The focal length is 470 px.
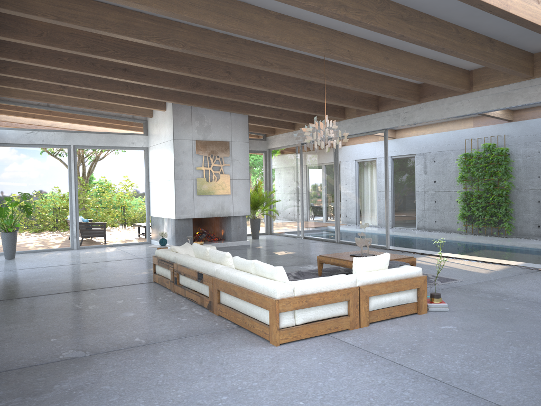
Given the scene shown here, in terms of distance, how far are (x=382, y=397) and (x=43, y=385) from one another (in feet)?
8.01

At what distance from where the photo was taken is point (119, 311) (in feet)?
18.3

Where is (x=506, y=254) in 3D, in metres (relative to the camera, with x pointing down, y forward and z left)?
(1.09, 9.93, -5.00)

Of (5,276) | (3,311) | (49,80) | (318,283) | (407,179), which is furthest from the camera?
(407,179)

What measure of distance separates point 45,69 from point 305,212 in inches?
295

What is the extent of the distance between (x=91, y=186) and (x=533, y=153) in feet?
37.5

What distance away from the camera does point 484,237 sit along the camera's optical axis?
1273 cm

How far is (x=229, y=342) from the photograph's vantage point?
4.33m

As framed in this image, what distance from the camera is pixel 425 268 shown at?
8051 millimetres

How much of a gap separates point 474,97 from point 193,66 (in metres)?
5.10

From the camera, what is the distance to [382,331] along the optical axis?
4.57 metres

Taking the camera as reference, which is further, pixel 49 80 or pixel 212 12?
pixel 49 80

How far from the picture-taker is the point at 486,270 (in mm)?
7772

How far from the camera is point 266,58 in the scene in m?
7.73

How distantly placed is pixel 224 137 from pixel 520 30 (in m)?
7.09

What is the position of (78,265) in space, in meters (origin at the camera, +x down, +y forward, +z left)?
(1.24, 9.29, 3.81)

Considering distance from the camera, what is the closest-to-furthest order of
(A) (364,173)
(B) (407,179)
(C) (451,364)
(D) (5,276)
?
(C) (451,364), (D) (5,276), (A) (364,173), (B) (407,179)

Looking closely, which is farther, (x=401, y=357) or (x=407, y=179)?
(x=407, y=179)

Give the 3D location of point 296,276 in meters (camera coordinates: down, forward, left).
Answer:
(1.17, 7.41, -0.41)

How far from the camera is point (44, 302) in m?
6.13

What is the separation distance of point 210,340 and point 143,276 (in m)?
3.85

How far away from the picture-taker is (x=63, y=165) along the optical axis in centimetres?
1196
